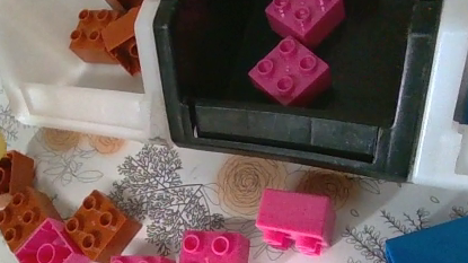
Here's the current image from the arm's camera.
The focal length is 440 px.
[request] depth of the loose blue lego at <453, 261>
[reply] ~6.8in
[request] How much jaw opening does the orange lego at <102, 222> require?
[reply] ~1.4in
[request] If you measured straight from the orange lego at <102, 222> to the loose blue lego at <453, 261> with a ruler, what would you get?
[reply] ~7.0in
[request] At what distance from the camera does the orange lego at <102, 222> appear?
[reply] ~9.9in
